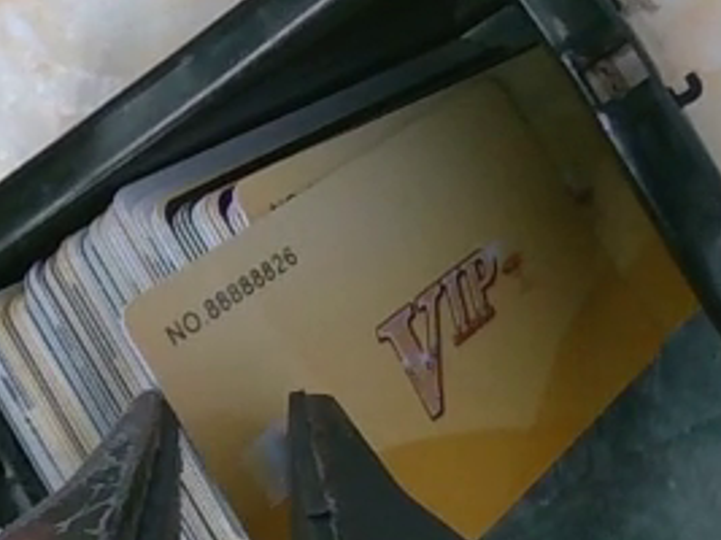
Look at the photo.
pixel (193, 384)/pixel (560, 203) farther from lens - Pixel (560, 203)
pixel (392, 257) depth - 164 mm
pixel (500, 309) distance from lens - 172 mm
camera-to-pixel (236, 55) distance - 160 mm
pixel (74, 193) depth from viewpoint - 170 mm
